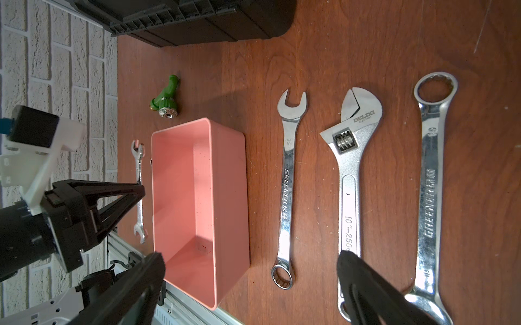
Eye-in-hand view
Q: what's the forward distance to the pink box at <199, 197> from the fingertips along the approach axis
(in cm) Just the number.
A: 23.6
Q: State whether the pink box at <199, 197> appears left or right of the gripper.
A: left
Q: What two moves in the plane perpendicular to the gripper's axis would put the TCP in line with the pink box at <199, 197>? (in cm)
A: 11.3 to the left, 13.8 down
